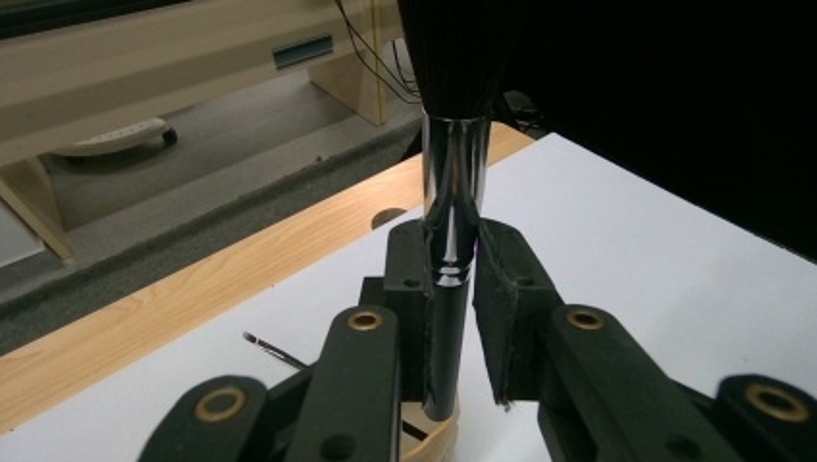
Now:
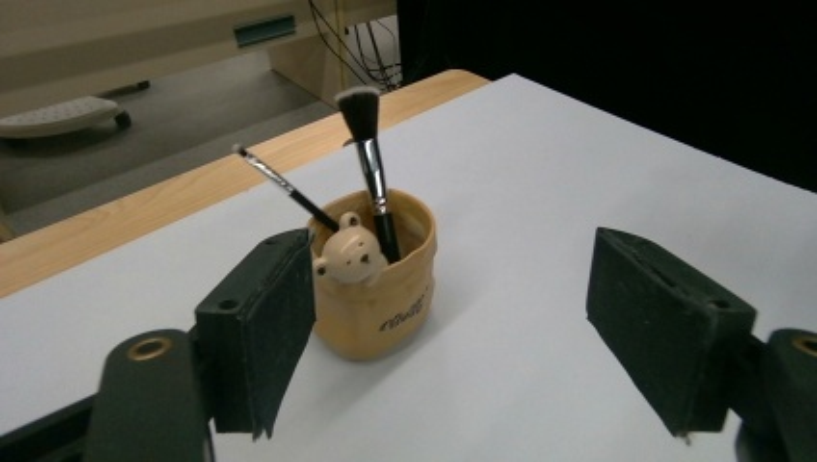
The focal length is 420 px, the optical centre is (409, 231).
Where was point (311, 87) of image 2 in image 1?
[348, 101]
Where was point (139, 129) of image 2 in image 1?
[185, 145]
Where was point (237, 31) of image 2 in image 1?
[276, 54]
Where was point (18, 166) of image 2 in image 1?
[77, 183]
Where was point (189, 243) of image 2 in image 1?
[215, 351]
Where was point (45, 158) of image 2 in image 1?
[100, 176]
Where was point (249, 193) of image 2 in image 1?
[276, 288]
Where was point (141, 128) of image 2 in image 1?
[186, 143]
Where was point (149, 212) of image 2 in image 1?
[179, 301]
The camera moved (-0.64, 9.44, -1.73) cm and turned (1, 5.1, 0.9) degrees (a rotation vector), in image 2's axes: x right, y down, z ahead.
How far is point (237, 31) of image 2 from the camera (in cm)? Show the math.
Same point in image 1: (276, 54)
Lens distortion: small
Without the rotation = (276, 54) rotated by (-1, -5.1, -0.9) degrees = (232, 59)
Shift in y = 59 - 31 = 28 px
Pixels from centre = 59 - 231 = -172 px
Depth = (focal length · move down - pixels from centre · move ahead) / shift = (420 · 9.44 - (-172) · (-1.73)) / 28 = (3964.8 - 297.56) / 28 = 3667.24 / 28 = 131.0 cm
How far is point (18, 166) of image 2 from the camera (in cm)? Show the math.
Same point in image 1: (77, 183)
Lens distortion: small
Without the rotation = (77, 183) rotated by (-1, -5.1, -0.9) degrees = (11, 193)
Shift in y = 193 - 166 = 27 px
Pixels from centre = 193 - 231 = -38 px
Depth = (focal length · move down - pixels from centre · move ahead) / shift = (420 · 9.44 - (-38) · (-1.73)) / 27 = (3964.8 - 65.74) / 27 = 3899.06 / 27 = 144.4 cm
